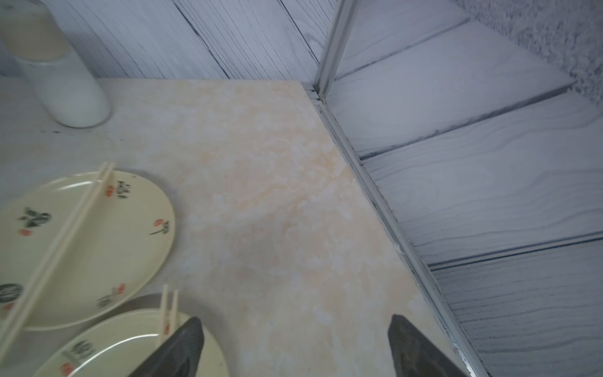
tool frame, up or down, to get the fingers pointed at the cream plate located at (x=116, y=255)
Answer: down
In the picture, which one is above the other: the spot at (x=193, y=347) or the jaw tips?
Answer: the jaw tips
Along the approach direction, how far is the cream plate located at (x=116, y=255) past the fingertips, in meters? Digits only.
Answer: 0.103
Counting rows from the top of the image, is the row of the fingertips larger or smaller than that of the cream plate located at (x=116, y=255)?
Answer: larger
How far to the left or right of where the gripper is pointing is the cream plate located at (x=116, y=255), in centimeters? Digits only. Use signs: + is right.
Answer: -18.4
